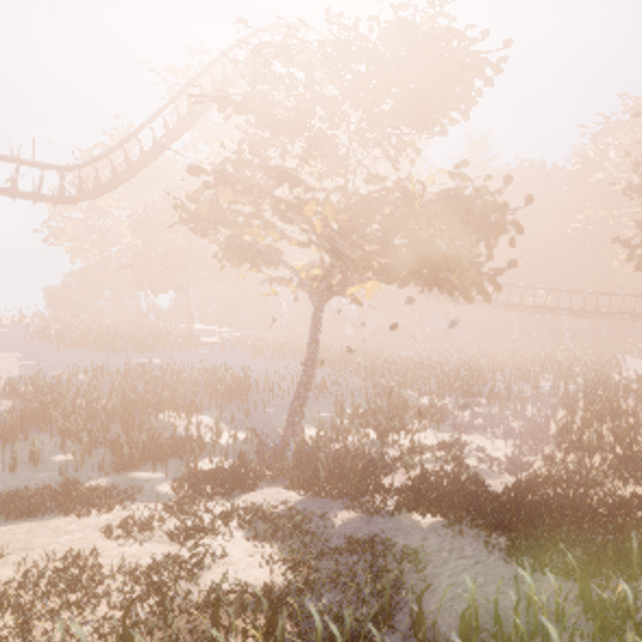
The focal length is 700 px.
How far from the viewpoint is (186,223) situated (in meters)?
26.8

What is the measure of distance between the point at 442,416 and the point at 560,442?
21.0ft

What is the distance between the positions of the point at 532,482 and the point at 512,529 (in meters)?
4.96

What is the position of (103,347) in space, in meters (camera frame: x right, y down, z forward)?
(-13.17, 1.67, 48.38)

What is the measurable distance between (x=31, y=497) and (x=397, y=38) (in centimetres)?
1746

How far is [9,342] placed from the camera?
4800 cm

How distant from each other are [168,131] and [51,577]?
25190 mm

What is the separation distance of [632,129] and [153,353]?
4517 cm

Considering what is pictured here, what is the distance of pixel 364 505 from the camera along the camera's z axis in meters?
18.8

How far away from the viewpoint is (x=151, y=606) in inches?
506

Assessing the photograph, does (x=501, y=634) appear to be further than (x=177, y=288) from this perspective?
No

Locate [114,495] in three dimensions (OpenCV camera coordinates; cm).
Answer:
(-534, 476, 2064)

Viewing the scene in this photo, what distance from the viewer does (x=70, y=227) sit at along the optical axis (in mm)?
66100

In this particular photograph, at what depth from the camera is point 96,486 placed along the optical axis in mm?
20599

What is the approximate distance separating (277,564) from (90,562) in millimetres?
3913

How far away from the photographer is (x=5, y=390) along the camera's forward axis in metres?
32.8

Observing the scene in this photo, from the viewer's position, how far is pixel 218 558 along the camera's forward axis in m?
15.2

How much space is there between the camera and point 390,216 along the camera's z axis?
20.4 m

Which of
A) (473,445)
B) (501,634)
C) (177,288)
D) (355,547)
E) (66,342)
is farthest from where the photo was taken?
(177,288)

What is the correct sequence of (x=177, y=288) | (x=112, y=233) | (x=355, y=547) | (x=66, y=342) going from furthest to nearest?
(x=112, y=233)
(x=177, y=288)
(x=66, y=342)
(x=355, y=547)

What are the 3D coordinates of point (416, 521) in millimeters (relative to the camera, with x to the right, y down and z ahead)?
(2497, 4974, 17163)

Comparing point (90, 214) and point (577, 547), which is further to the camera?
point (90, 214)

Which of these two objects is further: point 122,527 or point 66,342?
point 66,342
